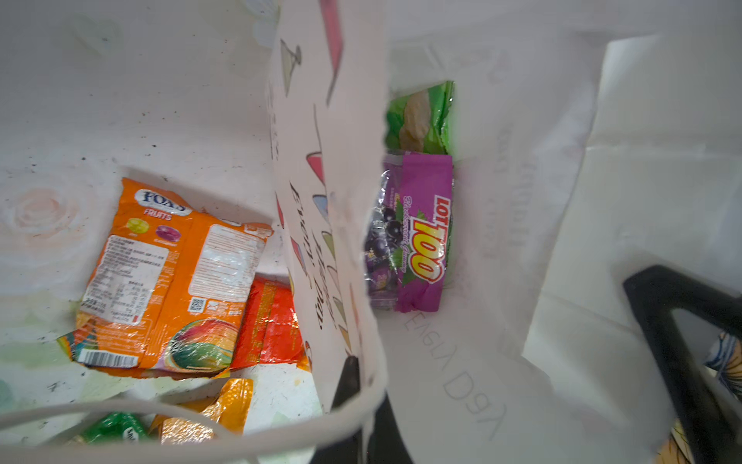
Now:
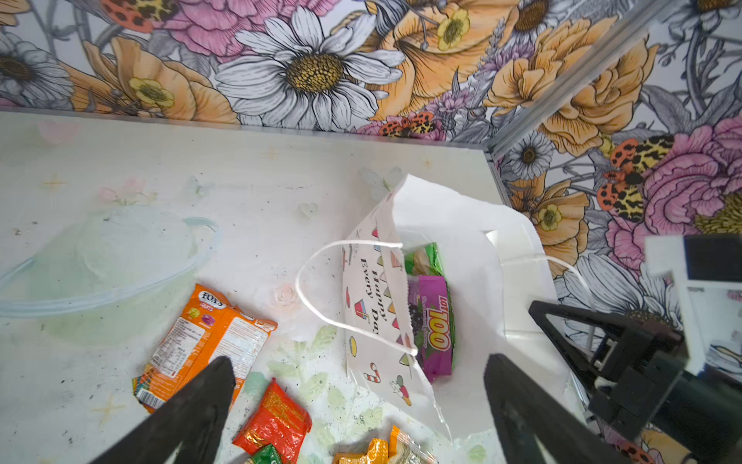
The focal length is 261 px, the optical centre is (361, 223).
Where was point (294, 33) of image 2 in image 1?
out of view
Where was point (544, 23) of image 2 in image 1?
out of view
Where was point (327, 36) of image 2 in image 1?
out of view
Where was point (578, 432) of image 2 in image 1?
on the gripper
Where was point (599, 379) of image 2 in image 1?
moved
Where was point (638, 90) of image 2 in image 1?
out of view
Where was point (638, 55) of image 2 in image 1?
out of view
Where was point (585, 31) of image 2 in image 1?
out of view
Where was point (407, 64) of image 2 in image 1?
out of view
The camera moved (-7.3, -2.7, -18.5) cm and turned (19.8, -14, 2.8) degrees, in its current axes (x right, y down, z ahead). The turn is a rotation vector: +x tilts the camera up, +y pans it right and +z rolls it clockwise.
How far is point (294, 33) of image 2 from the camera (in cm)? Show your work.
In image 1: out of view, so can't triangulate
Depth by eye ≈ 41.6 cm
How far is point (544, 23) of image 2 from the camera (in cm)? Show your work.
In image 1: out of view, so can't triangulate
Depth by eye ≈ 47.9 cm
